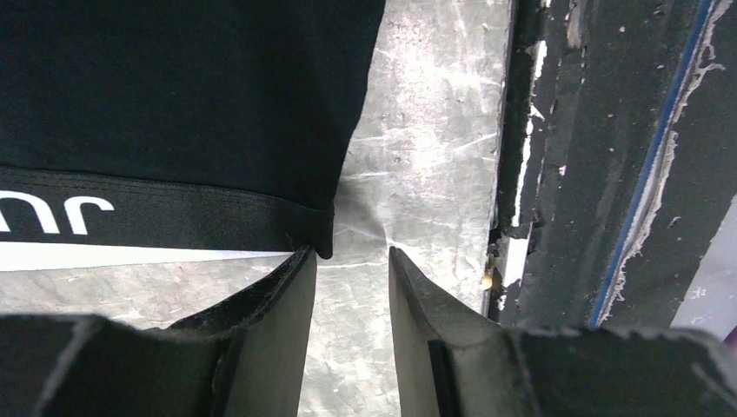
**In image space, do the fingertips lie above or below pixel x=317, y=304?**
Above.

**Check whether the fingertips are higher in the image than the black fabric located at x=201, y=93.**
No.

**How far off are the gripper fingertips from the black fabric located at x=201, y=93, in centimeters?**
7.8 centimeters.

